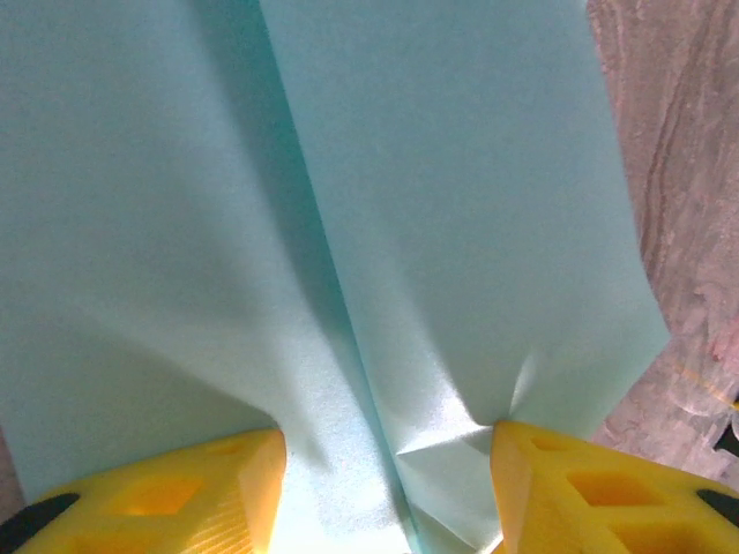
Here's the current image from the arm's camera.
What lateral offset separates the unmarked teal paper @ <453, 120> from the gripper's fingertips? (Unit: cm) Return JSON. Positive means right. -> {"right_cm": 1.2}
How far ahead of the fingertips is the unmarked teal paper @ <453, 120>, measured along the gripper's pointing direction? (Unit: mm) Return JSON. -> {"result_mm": 12}
